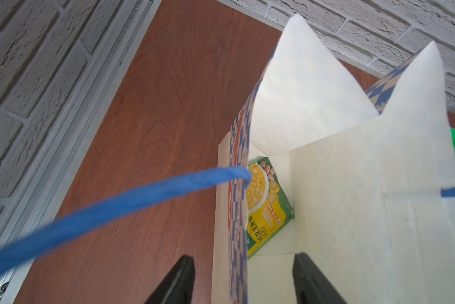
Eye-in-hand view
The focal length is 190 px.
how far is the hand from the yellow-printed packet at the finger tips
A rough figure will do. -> 24 centimetres
